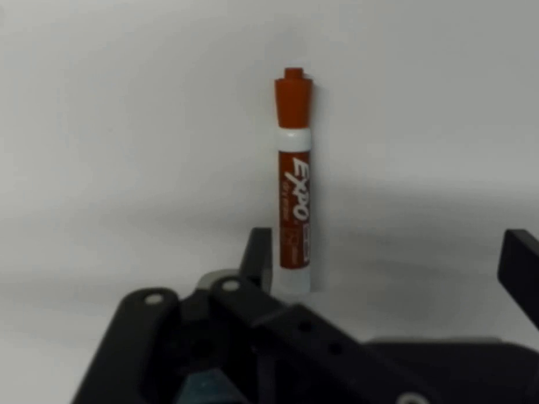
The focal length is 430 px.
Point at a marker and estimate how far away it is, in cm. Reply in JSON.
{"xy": [295, 85], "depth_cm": 19.1}
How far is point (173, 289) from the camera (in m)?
0.233
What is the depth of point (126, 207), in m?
0.214
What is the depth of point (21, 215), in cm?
20.9
